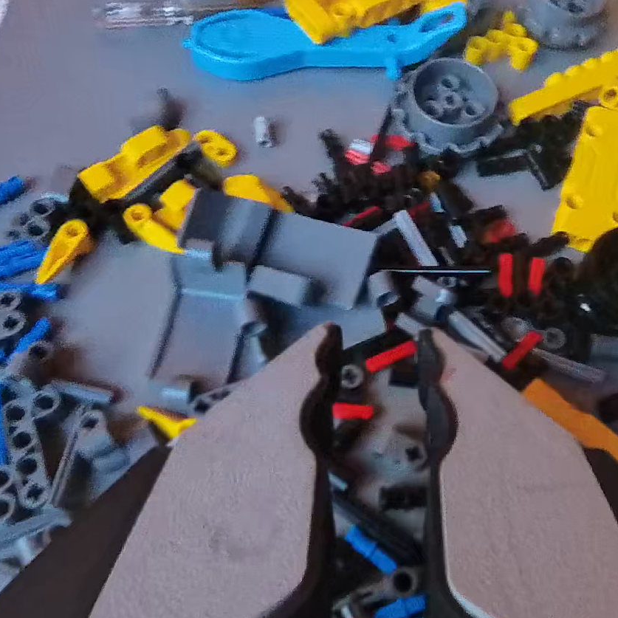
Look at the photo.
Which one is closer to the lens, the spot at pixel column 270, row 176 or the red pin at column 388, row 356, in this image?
red pin at column 388, row 356
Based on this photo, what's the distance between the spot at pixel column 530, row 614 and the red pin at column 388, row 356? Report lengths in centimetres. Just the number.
11.7
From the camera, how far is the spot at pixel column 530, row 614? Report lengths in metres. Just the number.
0.062
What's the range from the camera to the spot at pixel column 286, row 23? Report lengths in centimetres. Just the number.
23.6
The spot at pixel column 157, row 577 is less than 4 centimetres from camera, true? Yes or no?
No
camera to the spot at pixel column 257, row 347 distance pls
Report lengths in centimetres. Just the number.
17.3
